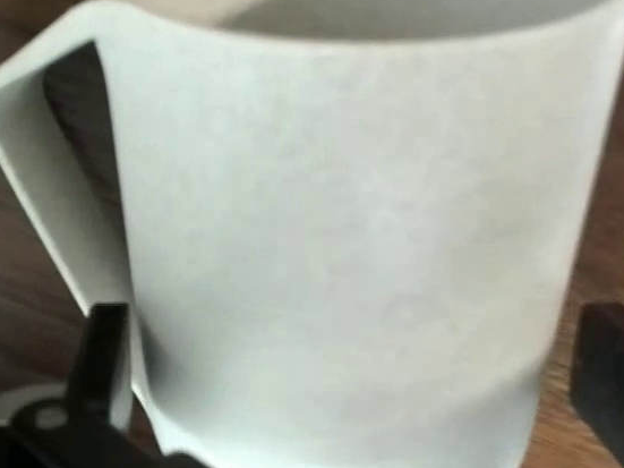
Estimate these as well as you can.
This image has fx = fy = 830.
Operator: Calculate the distance from the beige cup at 353,241 to the spot at pixel 298,369. Answer in centimeters. Digits only.
Robot: 2.5
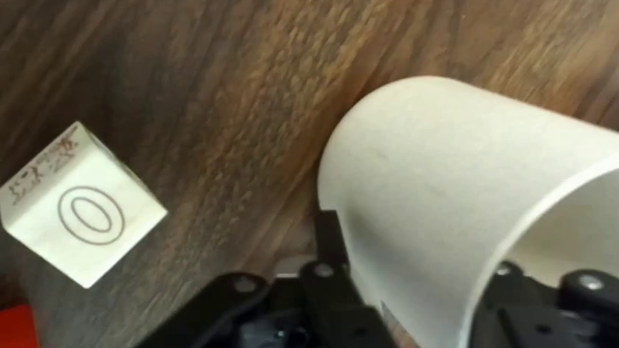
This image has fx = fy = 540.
Operator: Calculate the distance from the cup at 446,161 to the spot at pixel 548,2. Answer in centimeters. Digits only.
Robot: 14.7
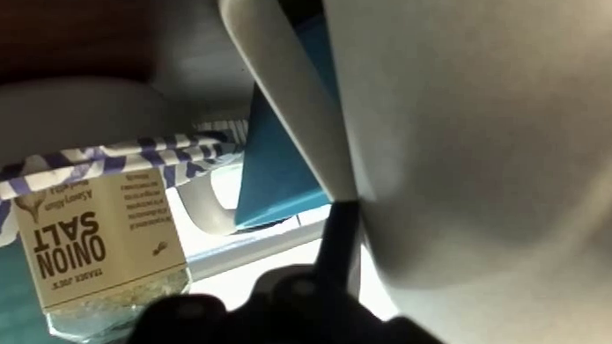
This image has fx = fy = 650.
Operator: Calculate the distance from the spot at pixel 558,127 to the spot at pixel 501,156. Answer in centimeters. Digits only.
Robot: 1.1
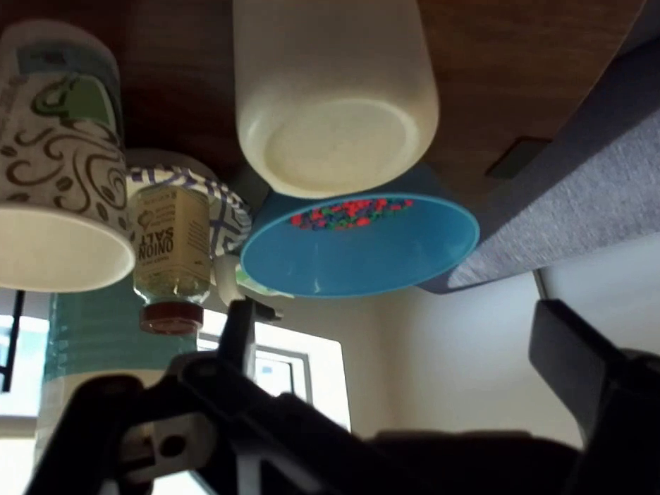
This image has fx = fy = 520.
Operator: Calculate the distance from the blue bowl at 359,264 to the spot at pixel 166,156. Answer in centimeters. Digits only.
Robot: 19.2
